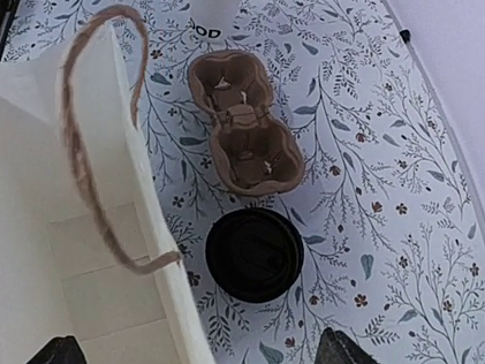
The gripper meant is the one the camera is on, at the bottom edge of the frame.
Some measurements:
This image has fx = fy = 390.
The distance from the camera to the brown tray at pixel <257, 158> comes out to 19 in.
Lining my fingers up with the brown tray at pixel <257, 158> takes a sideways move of 3 in right.
